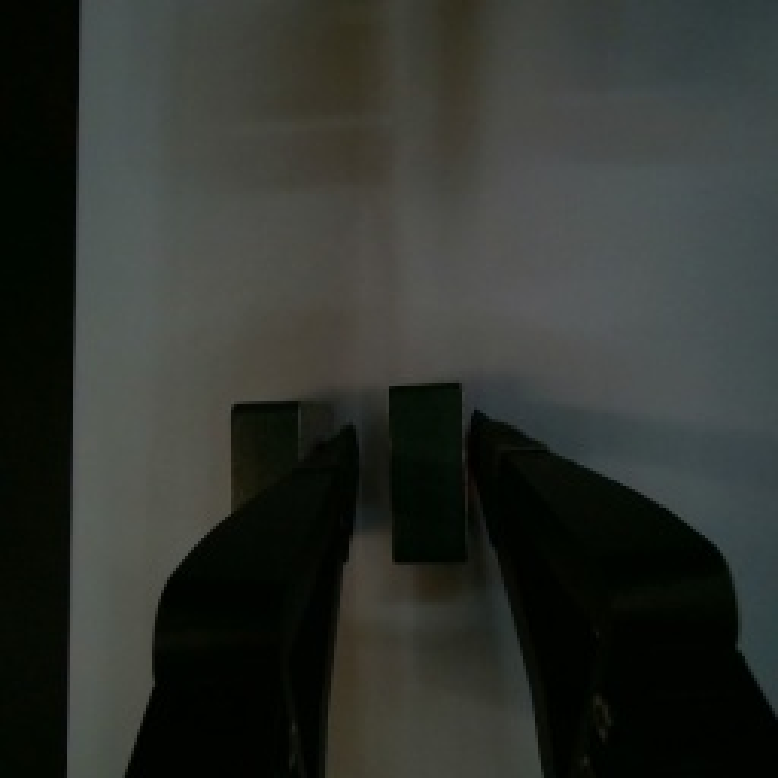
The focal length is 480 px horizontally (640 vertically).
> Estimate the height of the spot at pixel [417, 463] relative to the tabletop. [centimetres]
3.5
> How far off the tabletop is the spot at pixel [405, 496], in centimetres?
3.5
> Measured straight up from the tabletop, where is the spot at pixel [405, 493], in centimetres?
3.5
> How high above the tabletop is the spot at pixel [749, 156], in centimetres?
0.0
